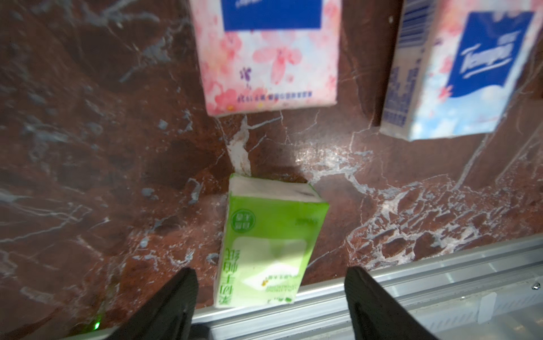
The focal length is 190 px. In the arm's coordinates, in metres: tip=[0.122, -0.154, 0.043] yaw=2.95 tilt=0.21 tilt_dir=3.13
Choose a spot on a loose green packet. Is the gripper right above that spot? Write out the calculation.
Loose green packet: pixel (264, 235)
Spot straight below the gripper: (267, 262)
Offset right in the picture ≈ -0.001 m
Offset up in the picture ≈ 0.018 m
Picture right, in the arm's axes = (cos(yaw), sin(yaw)) = (cos(2.95), sin(2.95)) = (-0.982, 0.190)
Picture up, in the arm's axes = (-sin(yaw), cos(yaw)) = (-0.190, -0.982)
Move = offset right × picture right + offset up × picture up = -0.001 × (-0.982, 0.190) + 0.018 × (-0.190, -0.982) = (-0.002, -0.018) m
Target = tip + move = (0.122, -0.154) + (-0.002, -0.018) = (0.120, -0.172) m
Length of the move = √((-0.002)² + (-0.018)²) = 0.018 m
Lined up (within 0.02 m)? 0.018 < 0.02, so yes
